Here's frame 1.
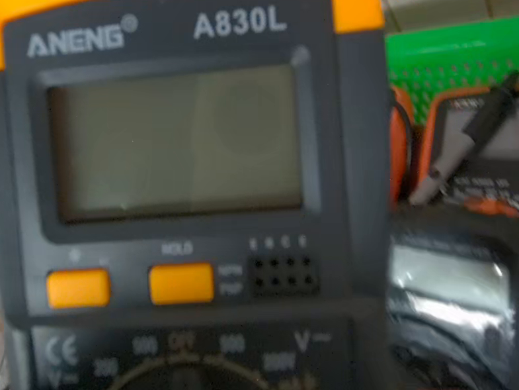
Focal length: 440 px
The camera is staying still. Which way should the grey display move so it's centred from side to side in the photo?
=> right
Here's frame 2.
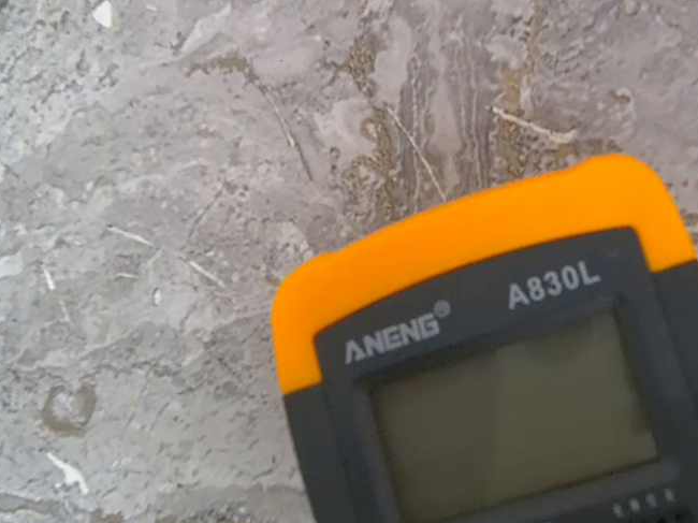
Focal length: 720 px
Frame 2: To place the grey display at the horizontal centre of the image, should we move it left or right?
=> left
